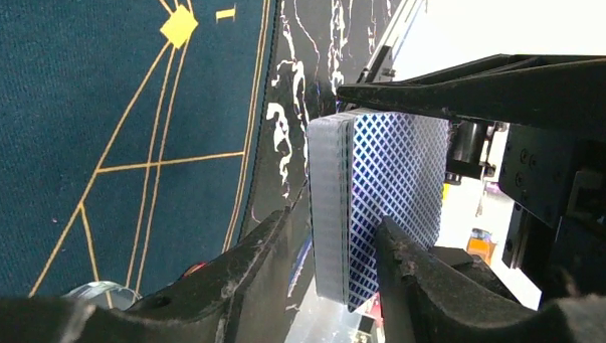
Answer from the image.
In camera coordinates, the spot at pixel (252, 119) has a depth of 27.6 centimetres.
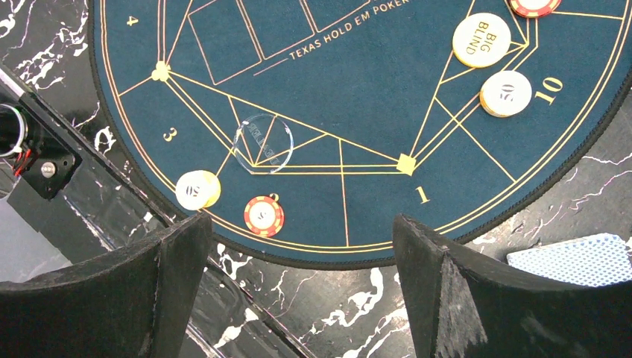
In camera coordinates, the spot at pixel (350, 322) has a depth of 32.8 centimetres.
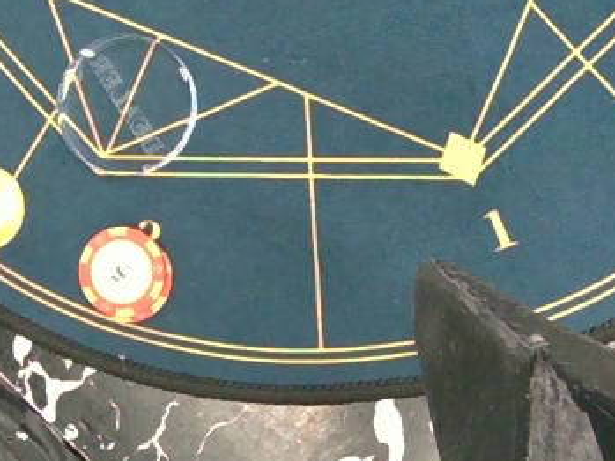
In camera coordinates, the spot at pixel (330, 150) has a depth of 32.9 centimetres.
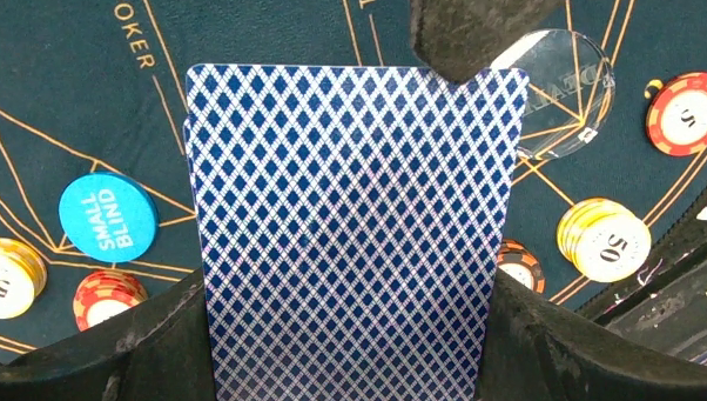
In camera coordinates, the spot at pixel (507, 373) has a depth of 10.1 centimetres.
